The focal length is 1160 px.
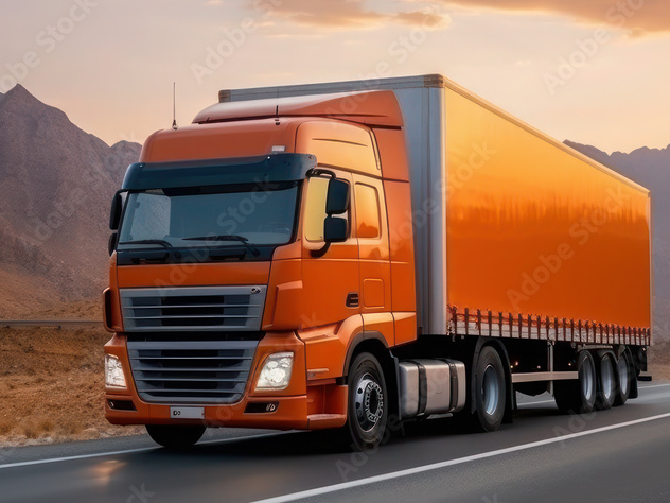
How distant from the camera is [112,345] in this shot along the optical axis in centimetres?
1289

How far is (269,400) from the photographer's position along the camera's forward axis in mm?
12013

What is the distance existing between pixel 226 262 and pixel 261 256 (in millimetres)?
387

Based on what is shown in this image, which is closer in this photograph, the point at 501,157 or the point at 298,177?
the point at 298,177

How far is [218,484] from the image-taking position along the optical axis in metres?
10.7

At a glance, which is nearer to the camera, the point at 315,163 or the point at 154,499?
the point at 154,499

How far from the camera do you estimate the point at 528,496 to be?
33.8 feet

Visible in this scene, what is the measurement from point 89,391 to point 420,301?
22673mm

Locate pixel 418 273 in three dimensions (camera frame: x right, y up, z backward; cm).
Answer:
(108, -28, -1505)

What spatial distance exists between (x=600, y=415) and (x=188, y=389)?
11.0 metres

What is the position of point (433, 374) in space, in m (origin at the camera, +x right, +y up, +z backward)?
(1.25, -1.56, -14.83)

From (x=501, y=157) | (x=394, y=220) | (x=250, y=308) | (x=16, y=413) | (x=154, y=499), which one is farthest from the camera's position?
(x=16, y=413)

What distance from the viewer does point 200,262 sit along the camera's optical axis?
1219cm

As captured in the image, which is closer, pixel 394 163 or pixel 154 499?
pixel 154 499

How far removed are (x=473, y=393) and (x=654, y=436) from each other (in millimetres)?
2692

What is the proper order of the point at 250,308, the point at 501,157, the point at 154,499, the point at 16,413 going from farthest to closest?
the point at 16,413, the point at 501,157, the point at 250,308, the point at 154,499

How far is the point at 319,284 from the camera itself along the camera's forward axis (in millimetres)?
12349

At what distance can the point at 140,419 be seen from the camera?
497 inches

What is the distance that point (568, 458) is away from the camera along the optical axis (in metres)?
13.4

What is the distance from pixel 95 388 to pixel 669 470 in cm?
2676

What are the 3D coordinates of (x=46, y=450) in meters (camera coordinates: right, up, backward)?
(-3.49, -2.40, -13.92)

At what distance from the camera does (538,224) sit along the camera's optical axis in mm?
18872

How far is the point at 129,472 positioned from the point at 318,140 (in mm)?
4166
